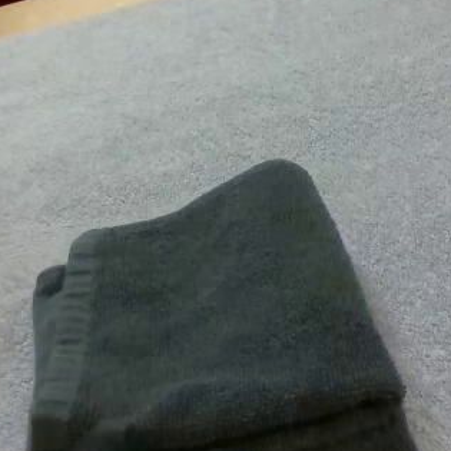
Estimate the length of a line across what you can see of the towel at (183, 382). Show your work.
Real span ~ 13.8 cm
Edge pixels: (30, 442), (368, 311)
Span in pixels = sqrt((368 - 30)**2 + (442 - 311)**2) = 362 px
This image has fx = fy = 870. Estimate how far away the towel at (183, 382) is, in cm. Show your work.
Depth = focal length * real span / span in pixels = 870 * 13.8 / 362 = 33.2 cm
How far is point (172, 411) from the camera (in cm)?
31.9
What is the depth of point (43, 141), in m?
0.54
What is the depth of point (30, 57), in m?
0.61
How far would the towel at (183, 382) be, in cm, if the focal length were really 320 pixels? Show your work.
Depth = focal length * real span / span in pixels = 320 * 13.8 / 362 = 12.2 cm
